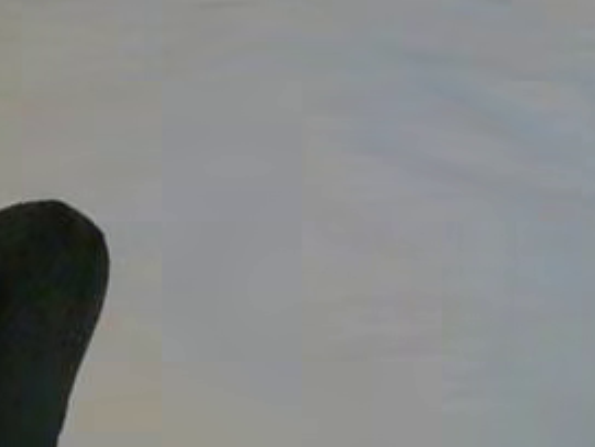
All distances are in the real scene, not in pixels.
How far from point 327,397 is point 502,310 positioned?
64 millimetres

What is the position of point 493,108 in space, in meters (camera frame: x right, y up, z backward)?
(0.079, 0.046, -0.355)

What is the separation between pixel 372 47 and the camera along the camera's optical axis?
392 millimetres

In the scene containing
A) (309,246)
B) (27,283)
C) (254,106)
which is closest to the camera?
(27,283)

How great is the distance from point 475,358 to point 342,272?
55mm

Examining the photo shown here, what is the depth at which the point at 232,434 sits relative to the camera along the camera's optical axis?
0.891ft

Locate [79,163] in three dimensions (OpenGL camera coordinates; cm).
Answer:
(-8.8, 2.4, -36.3)

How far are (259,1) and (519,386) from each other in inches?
9.39

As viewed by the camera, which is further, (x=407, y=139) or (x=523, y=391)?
(x=407, y=139)

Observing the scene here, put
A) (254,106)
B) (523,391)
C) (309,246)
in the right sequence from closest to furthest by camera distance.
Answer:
(523,391) < (309,246) < (254,106)

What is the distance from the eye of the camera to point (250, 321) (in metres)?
0.30

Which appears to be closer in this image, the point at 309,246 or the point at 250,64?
the point at 309,246

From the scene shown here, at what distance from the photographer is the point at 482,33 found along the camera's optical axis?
0.39 meters

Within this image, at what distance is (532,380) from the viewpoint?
0.27 m

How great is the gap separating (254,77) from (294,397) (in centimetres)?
16.2

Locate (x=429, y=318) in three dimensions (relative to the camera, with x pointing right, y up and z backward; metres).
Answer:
(0.043, -0.031, -0.291)

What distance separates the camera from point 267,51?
0.40 m

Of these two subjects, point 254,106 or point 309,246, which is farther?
point 254,106

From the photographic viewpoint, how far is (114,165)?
36.0 cm

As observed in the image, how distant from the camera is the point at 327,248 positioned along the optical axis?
0.32 metres

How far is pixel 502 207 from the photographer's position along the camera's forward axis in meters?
0.32

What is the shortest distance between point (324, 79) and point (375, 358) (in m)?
0.14

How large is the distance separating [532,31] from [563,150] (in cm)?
7.6
